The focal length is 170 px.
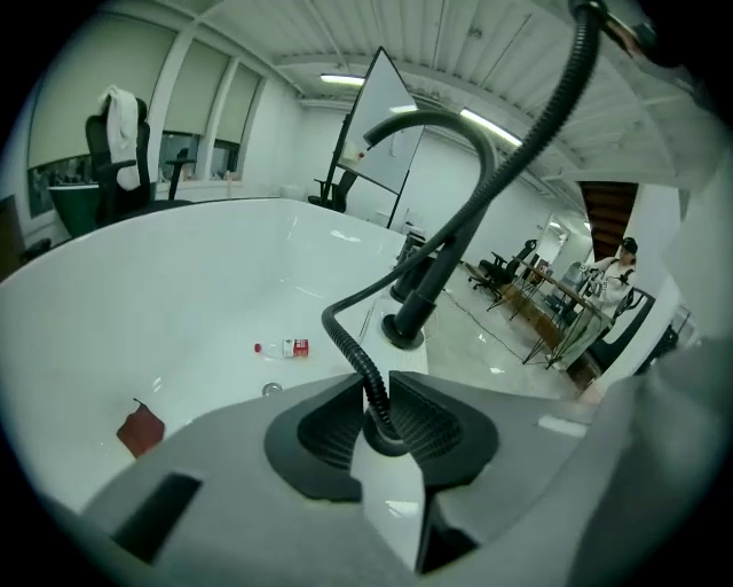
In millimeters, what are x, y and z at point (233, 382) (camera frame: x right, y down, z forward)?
(-457, 304, 446)

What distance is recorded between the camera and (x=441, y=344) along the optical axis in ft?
3.83

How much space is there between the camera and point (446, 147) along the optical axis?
9.728 feet

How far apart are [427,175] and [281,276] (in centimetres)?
385.9

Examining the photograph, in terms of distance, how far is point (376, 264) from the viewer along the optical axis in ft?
2.99

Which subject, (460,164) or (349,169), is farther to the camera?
(460,164)

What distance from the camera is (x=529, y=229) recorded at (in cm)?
332.8

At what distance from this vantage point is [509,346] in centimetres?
140.8

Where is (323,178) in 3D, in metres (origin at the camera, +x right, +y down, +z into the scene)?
(-1.138, -2.676, 3.642)

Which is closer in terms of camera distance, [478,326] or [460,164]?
[478,326]

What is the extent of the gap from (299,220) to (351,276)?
1.420 ft

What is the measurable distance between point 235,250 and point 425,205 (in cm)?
393.7

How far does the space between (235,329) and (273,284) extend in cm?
32.0

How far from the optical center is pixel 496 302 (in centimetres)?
240.4

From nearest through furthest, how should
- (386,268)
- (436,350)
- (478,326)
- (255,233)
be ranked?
(255,233) → (386,268) → (436,350) → (478,326)

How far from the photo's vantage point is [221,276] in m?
0.55

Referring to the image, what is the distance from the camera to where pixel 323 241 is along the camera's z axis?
2.983 ft

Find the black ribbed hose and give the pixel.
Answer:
(343, 334)
